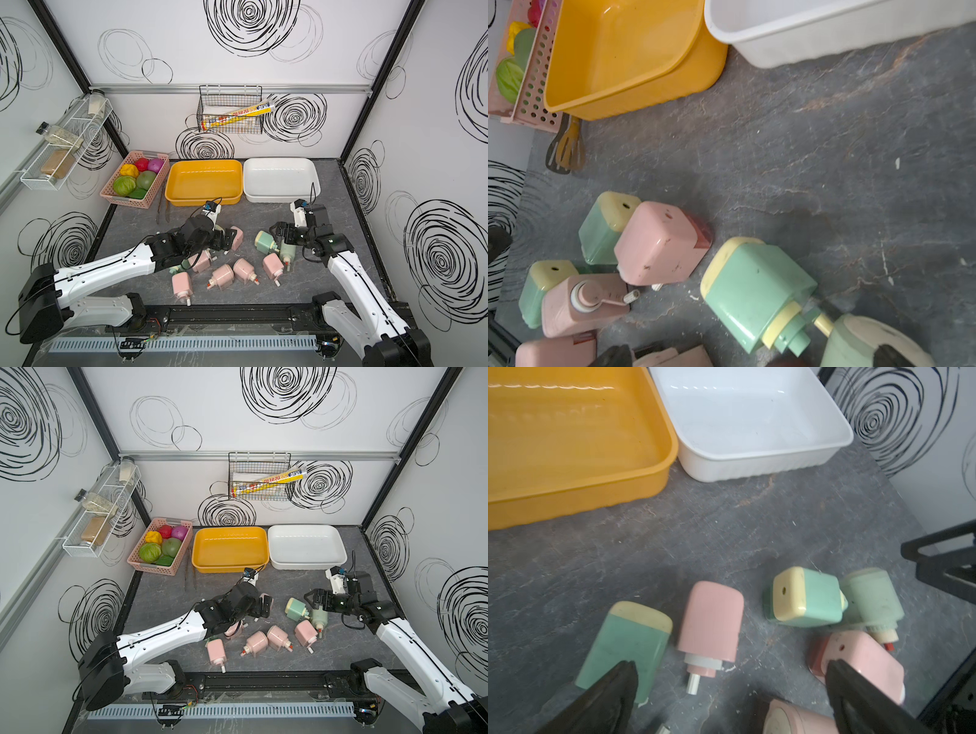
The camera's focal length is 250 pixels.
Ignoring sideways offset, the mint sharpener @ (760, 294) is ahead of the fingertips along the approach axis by 7 centimetres.
